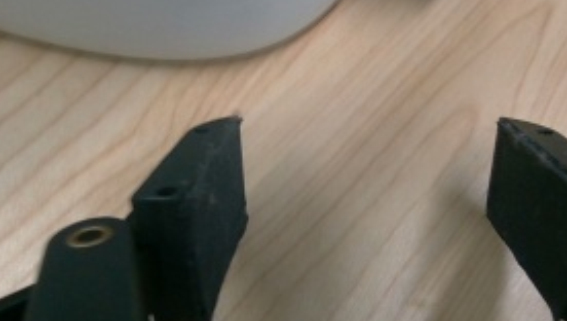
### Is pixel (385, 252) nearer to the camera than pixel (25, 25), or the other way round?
pixel (385, 252)

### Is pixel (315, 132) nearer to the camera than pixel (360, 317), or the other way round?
pixel (360, 317)

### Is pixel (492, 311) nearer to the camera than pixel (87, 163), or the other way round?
pixel (492, 311)

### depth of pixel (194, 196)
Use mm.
71 mm

